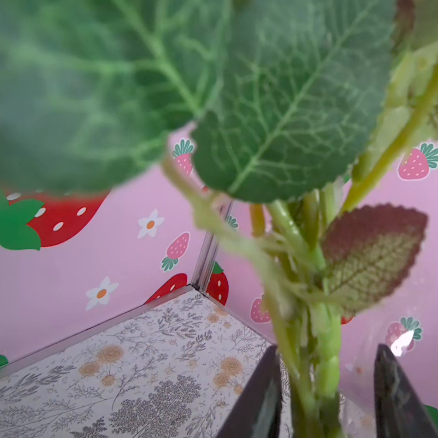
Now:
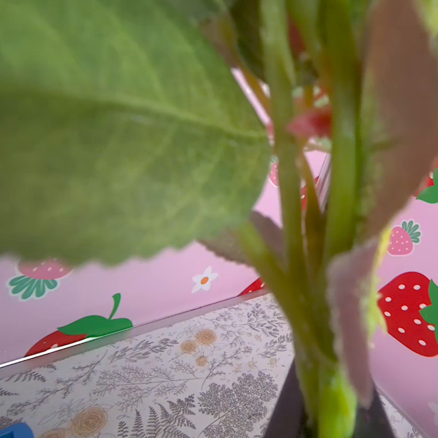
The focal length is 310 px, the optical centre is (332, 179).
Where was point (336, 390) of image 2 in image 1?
moved
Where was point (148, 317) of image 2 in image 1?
[28, 349]
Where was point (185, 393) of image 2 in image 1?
[92, 418]
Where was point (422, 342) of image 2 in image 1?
hidden
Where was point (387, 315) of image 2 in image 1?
hidden
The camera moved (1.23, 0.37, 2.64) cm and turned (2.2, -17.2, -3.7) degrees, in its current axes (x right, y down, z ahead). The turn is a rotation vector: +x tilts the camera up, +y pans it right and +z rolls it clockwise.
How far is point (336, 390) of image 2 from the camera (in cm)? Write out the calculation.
Match in image 1: it moved, so can't triangulate
Depth by eye ≈ 6.6 cm
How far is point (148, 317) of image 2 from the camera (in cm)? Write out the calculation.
Match in image 1: (28, 349)
Lens distortion: small, but non-square pixels can throw off triangulation
Depth by eye ≈ 59.2 cm
